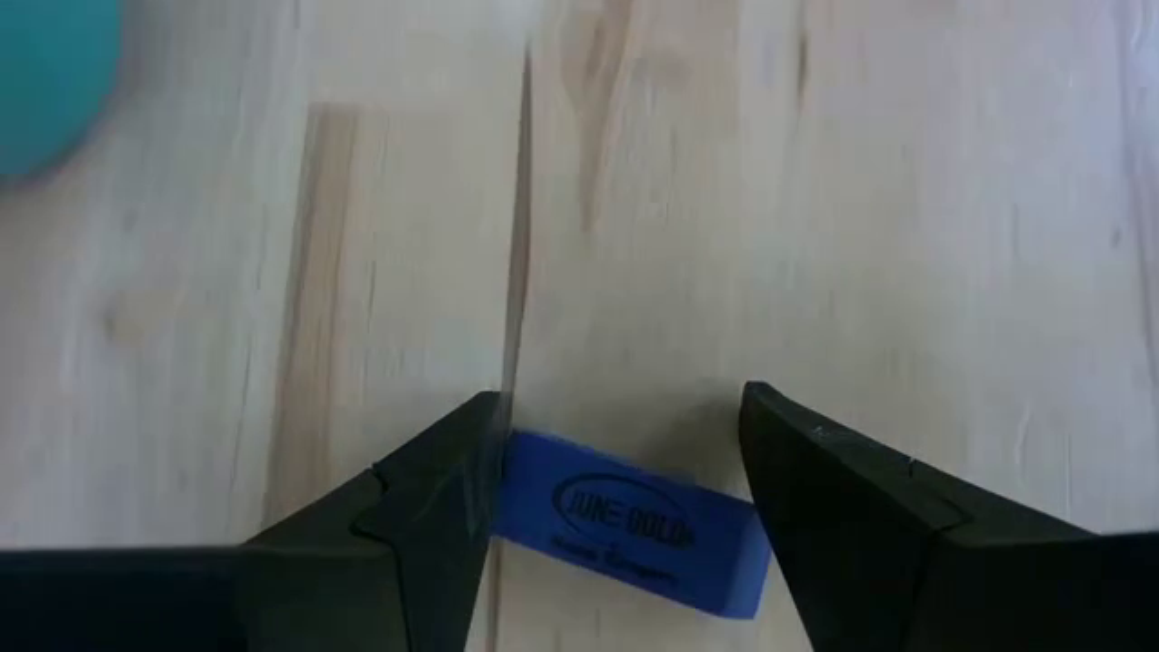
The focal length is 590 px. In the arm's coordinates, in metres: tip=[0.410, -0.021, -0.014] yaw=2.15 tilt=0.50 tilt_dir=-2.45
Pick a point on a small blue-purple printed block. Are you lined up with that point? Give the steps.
Small blue-purple printed block: pixel (629, 520)
Spot straight below the gripper: (632, 422)
Error right in the image ≈ 0.000 m
Error up in the image ≈ -0.015 m
Image right, in the arm's axes = (cos(yaw), sin(yaw)) = (cos(2.15), sin(2.15)) = (-0.547, 0.837)
Image up, in the arm's axes = (-sin(yaw), cos(yaw)) = (-0.837, -0.547)
Move = error right × image right + error up × image up = 0.000 × (-0.547, 0.837) + (-0.015) × (-0.837, -0.547) = (0.013, 0.008) m
Goal = tip + move = (0.410, -0.021) + (0.013, 0.008) = (0.423, -0.013) m
Distance to move = √(0.013² + 0.008²) = 0.015 m
Lined up (within 0.02 m)? 0.015 < 0.02, so yes
